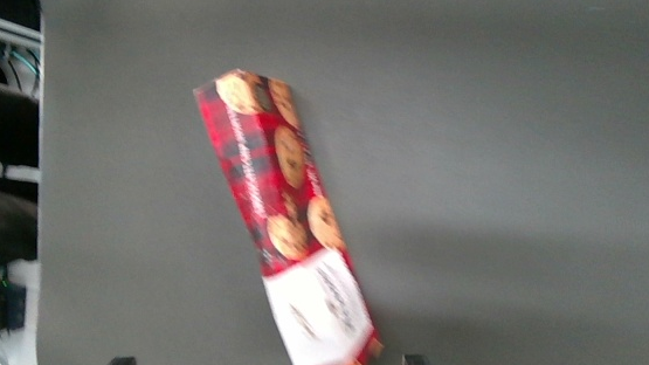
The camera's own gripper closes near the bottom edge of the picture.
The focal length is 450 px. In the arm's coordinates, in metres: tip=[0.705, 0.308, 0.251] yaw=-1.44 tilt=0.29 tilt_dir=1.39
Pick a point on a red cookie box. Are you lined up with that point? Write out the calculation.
Red cookie box: pixel (287, 231)
Going straight down, the gripper lands at: (363, 249)
Error right in the picture ~ -0.047 m
Error up in the picture ~ 0.024 m
Picture right, in the arm's axes = (cos(yaw), sin(yaw)) = (cos(-1.44), sin(-1.44)) = (0.130, -0.991)
Picture up, in the arm's axes = (-sin(yaw), cos(yaw)) = (0.991, 0.130)
Move = error right * picture right + error up * picture up = -0.047 * (0.130, -0.991) + 0.024 * (0.991, 0.130) = (0.018, 0.050) m
New position = tip + move = (0.705, 0.308) + (0.018, 0.050) = (0.723, 0.358) m
Length of the move = sqrt(0.018**2 + 0.050**2) = 0.053 m
Lined up (within 0.02 m)? 0.053 >= 0.02, so no
